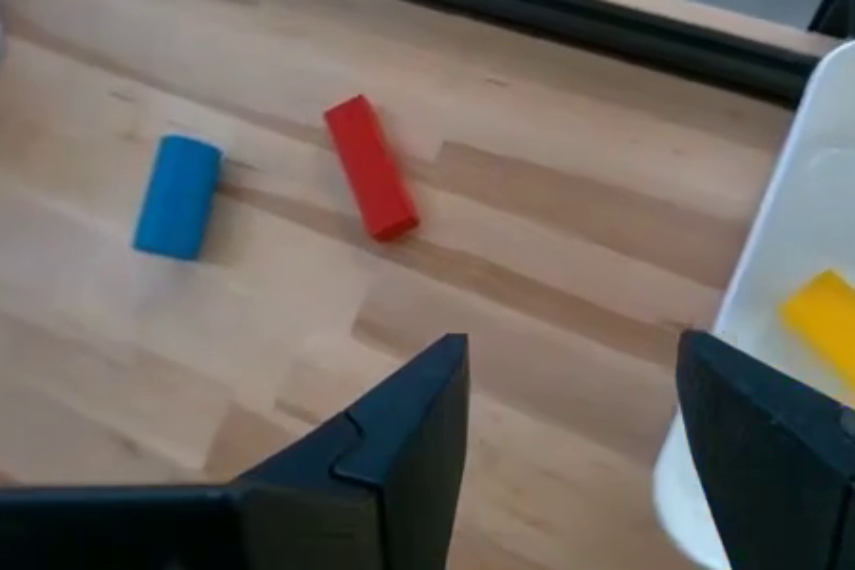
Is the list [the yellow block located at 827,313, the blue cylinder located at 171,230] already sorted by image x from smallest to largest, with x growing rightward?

no

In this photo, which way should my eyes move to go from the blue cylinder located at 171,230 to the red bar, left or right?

right

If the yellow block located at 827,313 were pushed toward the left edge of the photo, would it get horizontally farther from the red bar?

no

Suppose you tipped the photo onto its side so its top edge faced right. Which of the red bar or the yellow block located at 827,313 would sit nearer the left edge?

the yellow block

